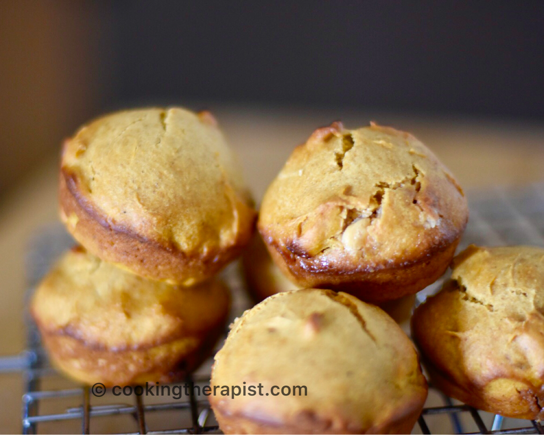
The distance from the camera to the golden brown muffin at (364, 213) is 26.5 centimetres.
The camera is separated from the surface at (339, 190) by 26.9 centimetres.
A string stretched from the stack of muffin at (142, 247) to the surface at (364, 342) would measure 8.3 centimetres.
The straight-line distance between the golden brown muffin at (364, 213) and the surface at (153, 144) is 7.7 centimetres.
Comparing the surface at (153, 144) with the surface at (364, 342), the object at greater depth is the surface at (153, 144).
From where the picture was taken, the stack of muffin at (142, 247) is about 27.8 centimetres away.
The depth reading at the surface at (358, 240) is 26.4 centimetres.
